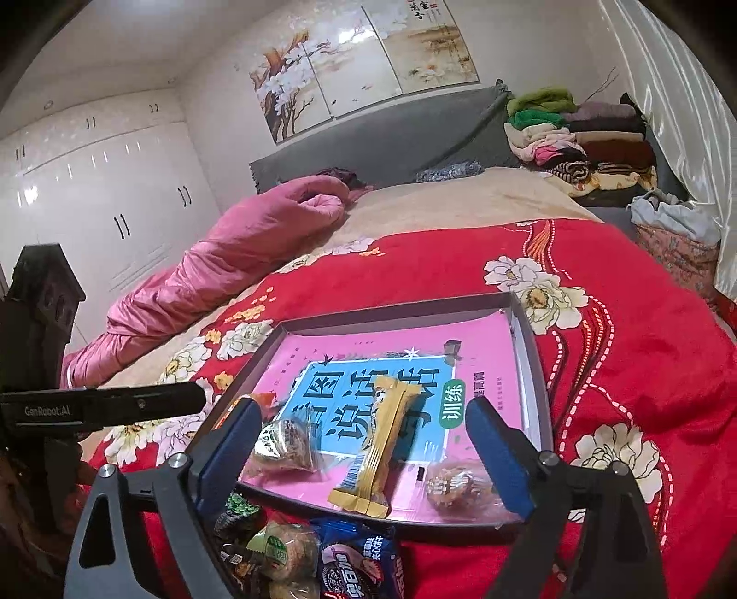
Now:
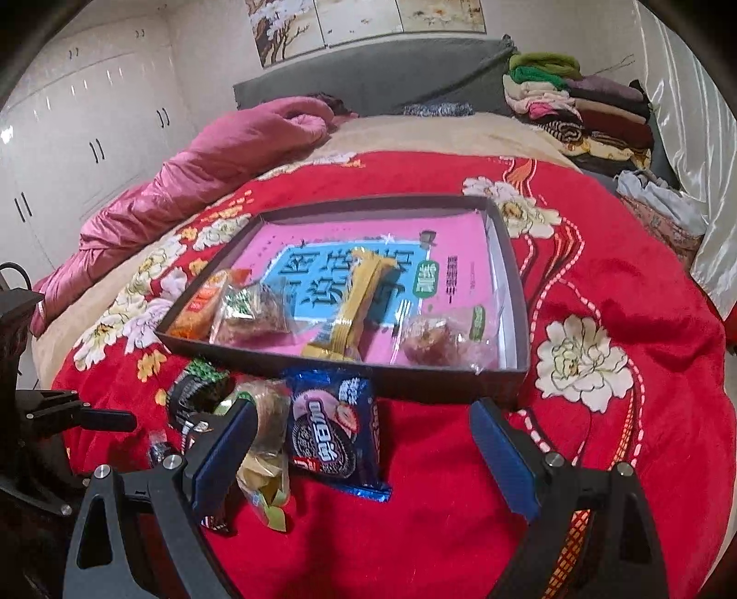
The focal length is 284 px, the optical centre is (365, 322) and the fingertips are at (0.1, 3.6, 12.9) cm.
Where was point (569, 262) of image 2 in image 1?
[599, 359]
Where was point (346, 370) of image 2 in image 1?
[370, 528]
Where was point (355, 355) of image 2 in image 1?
[381, 500]
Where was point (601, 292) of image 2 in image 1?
[633, 387]
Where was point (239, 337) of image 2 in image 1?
[267, 472]
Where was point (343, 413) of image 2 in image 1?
[368, 565]
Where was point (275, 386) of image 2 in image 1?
[304, 534]
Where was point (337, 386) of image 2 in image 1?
[362, 542]
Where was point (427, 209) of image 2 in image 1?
[450, 314]
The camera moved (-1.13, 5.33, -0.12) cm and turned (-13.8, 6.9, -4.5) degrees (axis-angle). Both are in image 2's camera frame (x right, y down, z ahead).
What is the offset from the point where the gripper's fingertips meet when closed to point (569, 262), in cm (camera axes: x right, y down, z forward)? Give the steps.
Match in image 1: (599, 359)
Lens distortion: too large to triangulate
Estimated depth ≈ 19.9 cm
Right of the camera ≈ 18.0 cm
Down from the camera ≈ -5.3 cm
Offset = (right, down, depth) − fingertips = (18.0, -5.3, 19.9) − (0.1, 3.6, 12.9) = (17.9, -8.9, 7.0) cm
Between the fingers? no
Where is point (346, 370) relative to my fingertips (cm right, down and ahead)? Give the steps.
Match in image 1: (370, 528)
Lens distortion: too large to triangulate
Estimated depth ≈ 15.5 cm
Right of the camera = (x − centre x) × depth ÷ focal length = (346 − 365) × 15.5 ÷ 284 = -1.0 cm
Down from the camera = (y − centre y) × depth ÷ focal length = (370 − 322) × 15.5 ÷ 284 = 2.6 cm
Offset = (right, down, depth) − fingertips = (-1.0, 2.6, 15.5) − (0.1, 3.6, 12.9) = (-1.1, -1.0, 2.6) cm
Between the fingers? no
